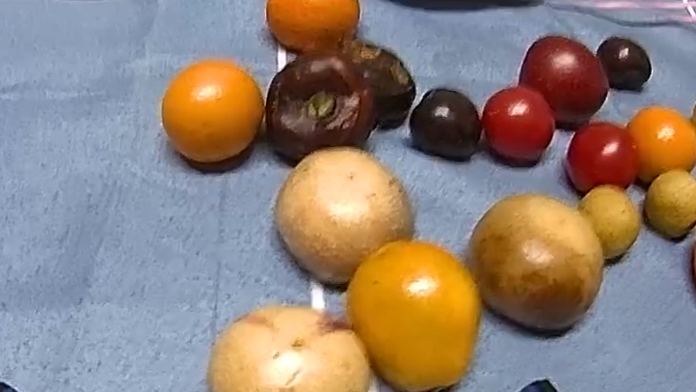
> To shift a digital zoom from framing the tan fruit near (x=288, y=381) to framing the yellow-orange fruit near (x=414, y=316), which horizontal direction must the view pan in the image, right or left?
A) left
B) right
B)
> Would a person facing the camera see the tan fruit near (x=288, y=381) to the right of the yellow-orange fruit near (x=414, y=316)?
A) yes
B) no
A)
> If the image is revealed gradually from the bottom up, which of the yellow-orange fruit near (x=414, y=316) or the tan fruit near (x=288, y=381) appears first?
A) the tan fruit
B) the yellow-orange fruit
A)
